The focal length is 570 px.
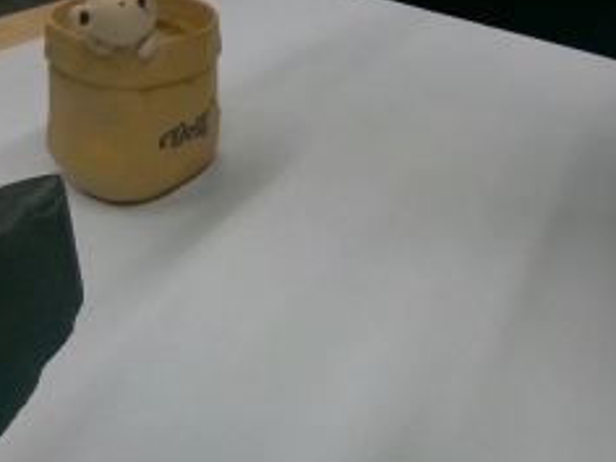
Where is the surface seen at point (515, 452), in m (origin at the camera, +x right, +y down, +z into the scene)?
(0.070, 0.075, 0.191)

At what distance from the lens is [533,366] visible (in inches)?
8.66

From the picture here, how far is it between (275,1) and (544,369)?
1.392ft

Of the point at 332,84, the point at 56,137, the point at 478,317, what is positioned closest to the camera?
the point at 478,317

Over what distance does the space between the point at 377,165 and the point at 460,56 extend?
0.197 meters

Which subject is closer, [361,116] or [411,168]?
[411,168]

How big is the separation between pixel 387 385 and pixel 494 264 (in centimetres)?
9.0

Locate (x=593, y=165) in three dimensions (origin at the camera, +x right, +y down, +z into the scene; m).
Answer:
(0.176, -0.040, 0.343)

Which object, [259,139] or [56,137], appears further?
[259,139]

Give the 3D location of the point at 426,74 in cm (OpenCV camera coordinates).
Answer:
(9.0, -11.9, 42.5)

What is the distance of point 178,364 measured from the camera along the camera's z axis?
0.207m

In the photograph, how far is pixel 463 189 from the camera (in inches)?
12.22

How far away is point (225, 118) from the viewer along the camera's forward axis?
34.7 centimetres

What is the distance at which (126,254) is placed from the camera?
0.815 feet

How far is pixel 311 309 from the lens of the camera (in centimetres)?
23.3

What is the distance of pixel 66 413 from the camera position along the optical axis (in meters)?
0.188

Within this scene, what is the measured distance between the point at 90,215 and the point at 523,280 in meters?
0.202

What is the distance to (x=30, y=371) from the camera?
0.069 meters

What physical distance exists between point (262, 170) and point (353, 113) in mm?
93

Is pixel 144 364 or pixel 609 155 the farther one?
pixel 609 155

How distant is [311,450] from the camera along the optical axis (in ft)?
0.609

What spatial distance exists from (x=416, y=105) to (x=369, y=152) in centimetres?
7.7

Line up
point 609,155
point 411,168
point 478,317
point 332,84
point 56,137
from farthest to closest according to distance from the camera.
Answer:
point 332,84
point 609,155
point 411,168
point 56,137
point 478,317
